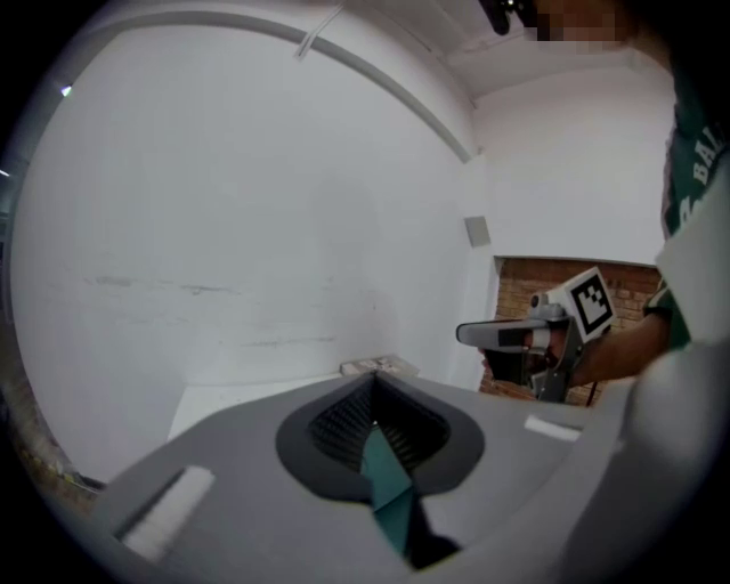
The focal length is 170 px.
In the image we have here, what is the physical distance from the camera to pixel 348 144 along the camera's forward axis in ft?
1.705

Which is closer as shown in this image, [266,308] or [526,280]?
[266,308]

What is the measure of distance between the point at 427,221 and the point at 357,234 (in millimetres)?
428

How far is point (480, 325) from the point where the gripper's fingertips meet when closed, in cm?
13.3

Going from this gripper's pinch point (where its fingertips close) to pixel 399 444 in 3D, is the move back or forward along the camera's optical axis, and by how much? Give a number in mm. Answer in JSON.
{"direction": "back", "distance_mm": 32}

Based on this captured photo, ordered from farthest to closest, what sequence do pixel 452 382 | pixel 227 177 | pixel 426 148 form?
pixel 452 382 > pixel 426 148 > pixel 227 177

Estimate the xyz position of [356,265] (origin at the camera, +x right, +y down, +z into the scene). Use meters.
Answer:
(-0.035, -0.091, 0.605)

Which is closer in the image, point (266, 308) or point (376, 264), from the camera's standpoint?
point (266, 308)

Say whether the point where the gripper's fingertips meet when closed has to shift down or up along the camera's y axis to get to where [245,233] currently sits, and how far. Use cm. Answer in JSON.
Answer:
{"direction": "up", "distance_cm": 20.7}

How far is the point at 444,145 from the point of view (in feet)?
2.863

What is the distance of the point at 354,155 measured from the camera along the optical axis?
1.772ft

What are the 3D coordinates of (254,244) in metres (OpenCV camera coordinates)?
(-0.300, -0.125, 0.410)

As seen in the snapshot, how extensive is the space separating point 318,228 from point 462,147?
1.205 m

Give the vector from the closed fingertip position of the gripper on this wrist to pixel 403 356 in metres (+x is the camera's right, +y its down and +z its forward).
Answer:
(0.171, 0.267, 0.688)

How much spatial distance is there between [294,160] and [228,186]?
210 mm

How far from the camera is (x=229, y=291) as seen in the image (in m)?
0.385

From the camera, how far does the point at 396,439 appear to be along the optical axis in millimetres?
81

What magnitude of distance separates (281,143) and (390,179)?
0.443 m

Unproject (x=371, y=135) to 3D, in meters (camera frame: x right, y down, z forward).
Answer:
(0.020, -0.643, 0.567)

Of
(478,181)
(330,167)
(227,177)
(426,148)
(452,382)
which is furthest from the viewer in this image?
(452,382)

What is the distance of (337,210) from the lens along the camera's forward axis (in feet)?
1.760

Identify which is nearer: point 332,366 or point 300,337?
point 300,337

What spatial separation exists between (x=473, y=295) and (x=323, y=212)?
108.6 centimetres

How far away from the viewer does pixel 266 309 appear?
0.447 m

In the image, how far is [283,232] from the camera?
1.476ft

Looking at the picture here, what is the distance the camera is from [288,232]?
0.458 m

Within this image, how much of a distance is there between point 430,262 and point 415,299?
0.694 ft
